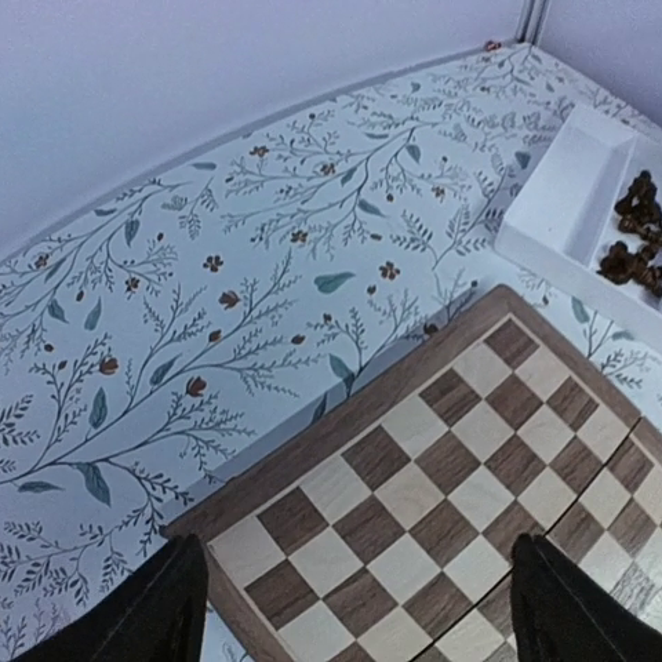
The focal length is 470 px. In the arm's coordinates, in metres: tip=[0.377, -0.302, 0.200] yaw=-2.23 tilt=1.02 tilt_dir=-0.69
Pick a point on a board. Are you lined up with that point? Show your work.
Board: pixel (359, 545)
Spot straight below the gripper: (343, 581)
Offset right in the picture ~ 0.008 m
Offset up in the picture ~ 0.020 m
Picture right, in the arm's axes = (cos(yaw), sin(yaw)) = (cos(-2.23), sin(-2.23)) = (-0.612, -0.790)
Picture up, in the arm's axes = (-sin(yaw), cos(yaw)) = (0.790, -0.612)
Move = offset right * picture right + offset up * picture up = 0.008 * (-0.612, -0.790) + 0.020 * (0.790, -0.612) = (0.011, -0.019) m
Goal = tip + move = (0.377, -0.302) + (0.011, -0.019) = (0.388, -0.321) m
Distance to move = sqrt(0.011**2 + (-0.019)**2) = 0.022 m
Lined up (within 0.02 m)? 0.022 >= 0.02, so no
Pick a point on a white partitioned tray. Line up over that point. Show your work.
White partitioned tray: pixel (559, 228)
Spot straight below the gripper: (343, 581)
Offset right in the picture ~ 0.195 m
Offset up in the picture ~ 0.285 m
Picture right, in the arm's axes = (cos(yaw), sin(yaw)) = (cos(-2.23), sin(-2.23)) = (-0.612, -0.790)
Picture up, in the arm's axes = (-sin(yaw), cos(yaw)) = (0.790, -0.612)
Move = offset right * picture right + offset up * picture up = 0.195 * (-0.612, -0.790) + 0.285 * (0.790, -0.612) = (0.106, -0.328) m
Goal = tip + move = (0.377, -0.302) + (0.106, -0.328) = (0.483, -0.630) m
Distance to move = sqrt(0.106**2 + (-0.328)**2) = 0.345 m
Lined up to begin with (within 0.02 m)? 0.345 >= 0.02, so no
